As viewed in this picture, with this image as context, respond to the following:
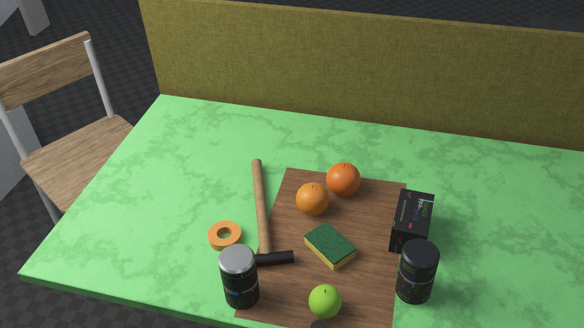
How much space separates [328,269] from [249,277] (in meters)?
0.193

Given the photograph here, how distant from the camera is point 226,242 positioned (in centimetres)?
107.7

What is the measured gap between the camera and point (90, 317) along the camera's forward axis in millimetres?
2022

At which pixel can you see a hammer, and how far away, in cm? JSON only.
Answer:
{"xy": [263, 224], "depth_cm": 110.1}

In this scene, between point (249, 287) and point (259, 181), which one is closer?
point (249, 287)

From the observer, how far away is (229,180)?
4.077ft

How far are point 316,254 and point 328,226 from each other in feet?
0.215

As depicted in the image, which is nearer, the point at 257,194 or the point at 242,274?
the point at 242,274

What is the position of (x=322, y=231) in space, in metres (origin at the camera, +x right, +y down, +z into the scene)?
(0.065, 0.141, 1.080)

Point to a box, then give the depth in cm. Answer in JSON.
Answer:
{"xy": [410, 218], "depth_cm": 103.8}

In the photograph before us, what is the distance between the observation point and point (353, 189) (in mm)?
1156

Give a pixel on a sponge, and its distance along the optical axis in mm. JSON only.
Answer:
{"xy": [330, 246], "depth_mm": 1050}

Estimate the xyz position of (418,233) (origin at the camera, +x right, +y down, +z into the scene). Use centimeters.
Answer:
(24.5, 13.6, 100.7)

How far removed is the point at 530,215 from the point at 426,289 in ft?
1.169

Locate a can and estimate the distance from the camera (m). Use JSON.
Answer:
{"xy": [239, 276], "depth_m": 0.902}

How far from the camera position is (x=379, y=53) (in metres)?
1.271

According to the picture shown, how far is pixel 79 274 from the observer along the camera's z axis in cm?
105.2

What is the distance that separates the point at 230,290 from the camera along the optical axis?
93.5cm

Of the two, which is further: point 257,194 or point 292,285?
point 257,194

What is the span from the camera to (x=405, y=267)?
3.010 ft

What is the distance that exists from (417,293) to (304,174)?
16.64 inches
